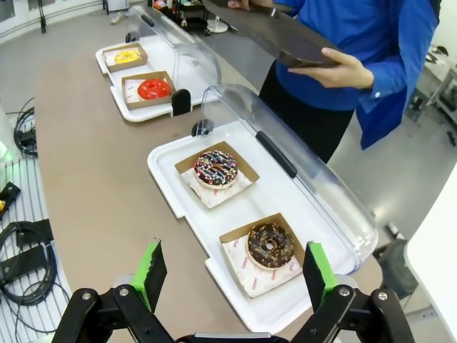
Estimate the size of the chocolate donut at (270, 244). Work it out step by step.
Physical span ≈ 8.9 cm
Edge pixels: (247, 246), (293, 246)
Span in pixels = 293 - 247 = 46 px
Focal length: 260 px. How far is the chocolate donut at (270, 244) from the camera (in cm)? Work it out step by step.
Depth = focal length · physical span / span in pixels = 260 · 8.9 / 46 = 50.3 cm
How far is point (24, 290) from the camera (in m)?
0.461
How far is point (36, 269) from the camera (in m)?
0.495
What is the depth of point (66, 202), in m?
0.484
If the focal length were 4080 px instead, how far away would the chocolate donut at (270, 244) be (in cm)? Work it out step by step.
Depth = focal length · physical span / span in pixels = 4080 · 8.9 / 46 = 789.4 cm
